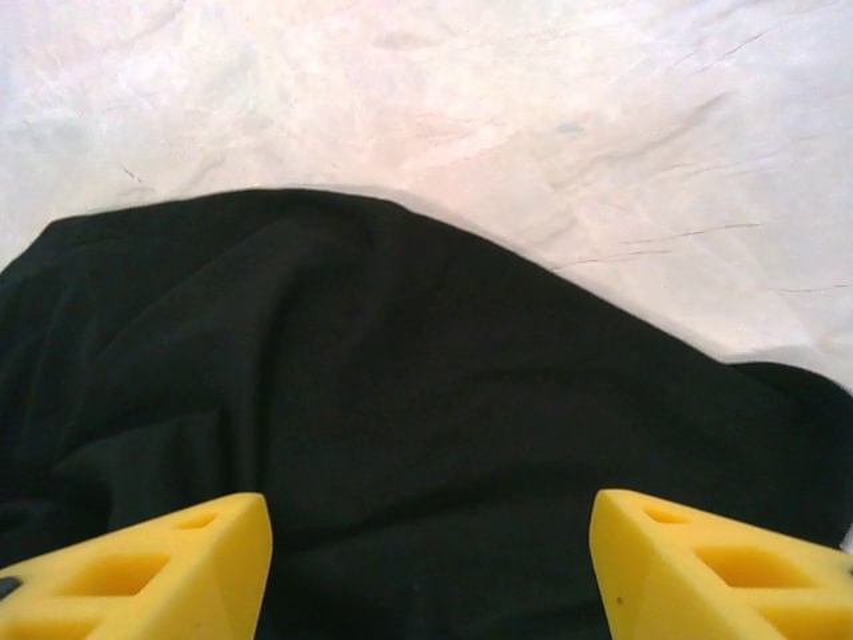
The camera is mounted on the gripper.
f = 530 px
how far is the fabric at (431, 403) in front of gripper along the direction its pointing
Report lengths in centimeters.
Still 13.0 centimeters.

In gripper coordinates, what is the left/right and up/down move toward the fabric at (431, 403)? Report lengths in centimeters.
The gripper should go 0.3 centimeters right and 6.6 centimeters down.

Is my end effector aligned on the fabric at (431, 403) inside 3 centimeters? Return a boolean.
false

